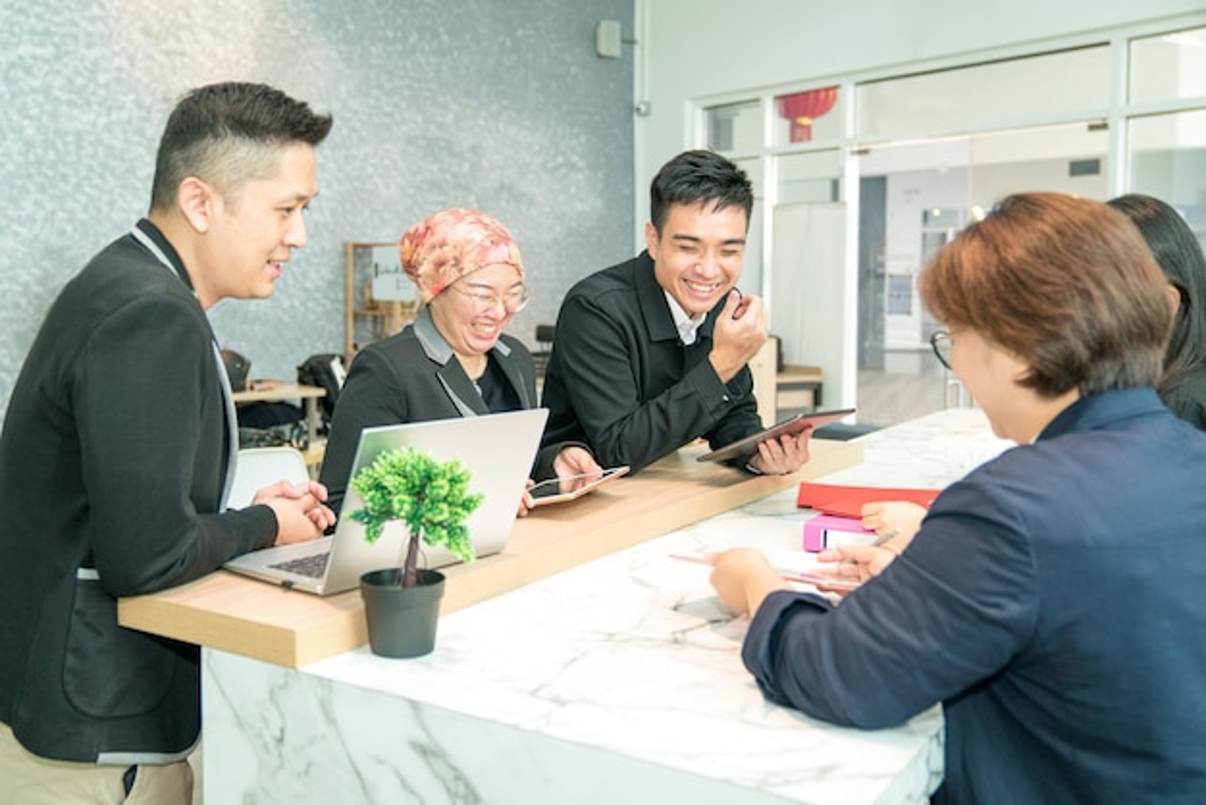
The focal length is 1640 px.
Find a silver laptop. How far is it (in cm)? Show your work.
Location: (442, 440)
Opposite edges: (261, 578), (546, 416)
Span in the image = sqrt((546 - 261)^2 + (578 - 416)^2) = 328 px
True span: about 38.8 cm
Distance from the camera = focal length * true span / span in the image = 1640 * 38.8 / 328 = 194.0 cm
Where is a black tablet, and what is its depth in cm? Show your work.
Location: (777, 432)
Opposite edges: (696, 459), (852, 409)
Span in the image = sqrt((852 - 696)^2 + (459 - 409)^2) = 164 px
True span: about 25.0 cm
Distance from the camera = focal length * true span / span in the image = 1640 * 25.0 / 164 = 250.0 cm
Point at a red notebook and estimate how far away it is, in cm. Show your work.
Location: (856, 497)
Opposite edges: (796, 499), (937, 495)
Span in the image = sqrt((937 - 796)^2 + (499 - 495)^2) = 141 px
True span: about 21.3 cm
Distance from the camera = focal length * true span / span in the image = 1640 * 21.3 / 141 = 247.7 cm
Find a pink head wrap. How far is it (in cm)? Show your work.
Location: (455, 249)
Opposite edges: (403, 260), (509, 235)
Span in the image = sqrt((509 - 403)^2 + (260 - 235)^2) = 109 px
True span: about 17.1 cm
Distance from the camera = focal length * true span / span in the image = 1640 * 17.1 / 109 = 257.3 cm
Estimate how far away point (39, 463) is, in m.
1.93
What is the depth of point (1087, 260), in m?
1.67
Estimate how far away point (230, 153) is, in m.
2.00
